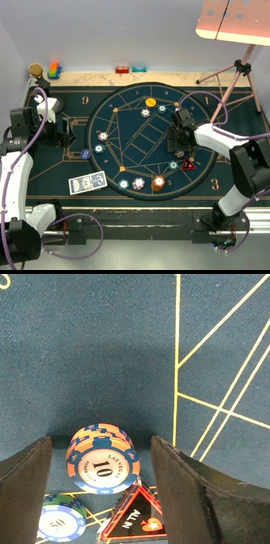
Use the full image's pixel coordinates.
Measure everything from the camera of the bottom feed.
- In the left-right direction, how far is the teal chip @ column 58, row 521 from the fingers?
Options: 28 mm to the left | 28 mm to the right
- 28 mm to the left
